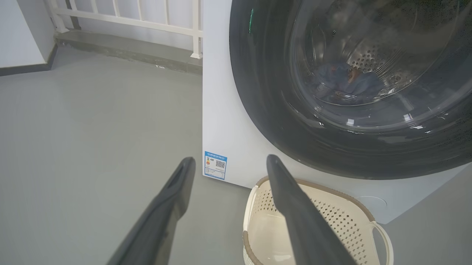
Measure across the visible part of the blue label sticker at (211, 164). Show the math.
Real span ≈ 6.6 cm
Edges: (203, 163), (226, 167)
Span in pixels = √((226 - 203)² + (167 - 163)²) = 23 px
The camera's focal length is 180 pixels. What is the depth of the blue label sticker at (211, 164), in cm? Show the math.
Depth = focal length × real span / span in pixels = 180 × 6.6 / 23 = 51.7 cm
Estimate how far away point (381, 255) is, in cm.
34.1
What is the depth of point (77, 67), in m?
1.048
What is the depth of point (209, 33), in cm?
31.0
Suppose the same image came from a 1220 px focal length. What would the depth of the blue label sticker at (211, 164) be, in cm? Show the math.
Depth = focal length × real span / span in pixels = 1220 × 6.6 / 23 = 350.1 cm
